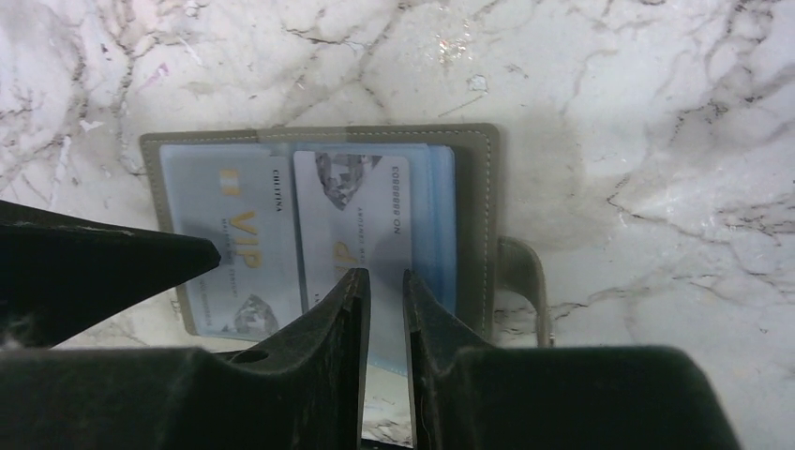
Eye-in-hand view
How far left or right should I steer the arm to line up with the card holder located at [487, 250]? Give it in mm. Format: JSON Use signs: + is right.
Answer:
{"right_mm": 38}
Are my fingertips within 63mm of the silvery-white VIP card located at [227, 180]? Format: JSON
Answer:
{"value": false}
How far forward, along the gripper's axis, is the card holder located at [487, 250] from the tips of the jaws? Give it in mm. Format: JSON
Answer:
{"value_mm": 12}
